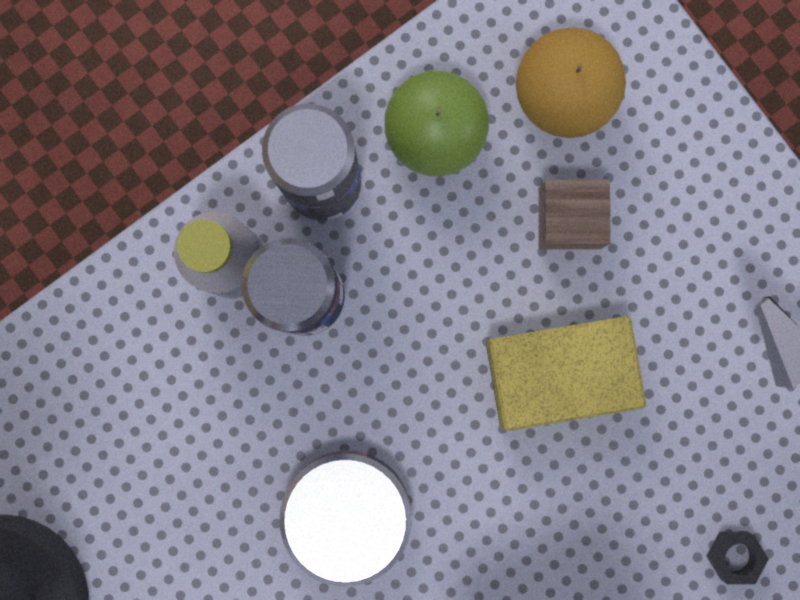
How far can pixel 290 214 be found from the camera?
0.822 meters

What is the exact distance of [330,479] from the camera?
0.779 meters

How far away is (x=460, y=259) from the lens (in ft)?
2.693

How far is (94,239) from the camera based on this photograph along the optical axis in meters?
1.582

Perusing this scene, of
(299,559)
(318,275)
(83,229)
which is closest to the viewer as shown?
(318,275)

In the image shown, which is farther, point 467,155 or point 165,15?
point 165,15

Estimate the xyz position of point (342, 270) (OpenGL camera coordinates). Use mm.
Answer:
(-39, 20, -820)

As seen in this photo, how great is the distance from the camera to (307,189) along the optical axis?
27.13 inches

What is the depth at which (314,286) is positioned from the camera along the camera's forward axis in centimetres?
68.6

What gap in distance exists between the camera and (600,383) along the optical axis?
77.8 cm

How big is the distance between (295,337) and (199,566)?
0.165 meters

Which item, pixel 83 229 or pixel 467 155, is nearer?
pixel 467 155

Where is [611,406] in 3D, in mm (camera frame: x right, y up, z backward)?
(135, -68, -778)

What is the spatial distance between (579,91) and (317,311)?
0.732 feet

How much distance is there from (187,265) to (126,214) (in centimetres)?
92.6

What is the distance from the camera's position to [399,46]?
828 mm

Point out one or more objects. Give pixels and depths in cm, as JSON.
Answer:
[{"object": "can", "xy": [313, 161], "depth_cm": 68.9}, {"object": "block", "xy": [574, 214], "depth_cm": 78.1}]
